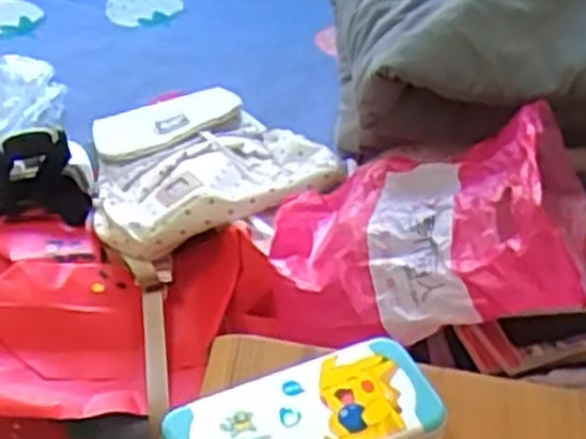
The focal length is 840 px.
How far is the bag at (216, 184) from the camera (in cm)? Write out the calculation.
Endpoints: (126, 264), (325, 145)
Actual size ≈ 32.9 cm
Size in the image = √((325 − 126)² + (264 − 145)²) = 232 px
Depth = focal length × actual size / size in the image = 840 × 32.9 / 232 = 119.1 cm
